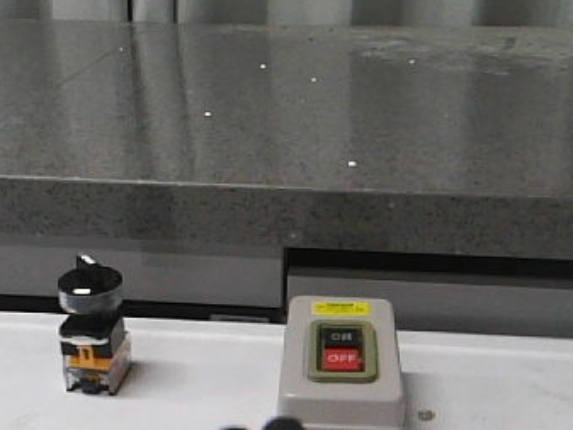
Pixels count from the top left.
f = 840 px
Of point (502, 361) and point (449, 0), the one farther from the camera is point (449, 0).
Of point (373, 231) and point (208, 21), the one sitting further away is point (208, 21).
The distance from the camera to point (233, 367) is 48.7 cm.
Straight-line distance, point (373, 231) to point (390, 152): 8.9 cm.
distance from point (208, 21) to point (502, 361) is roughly 72.6 cm
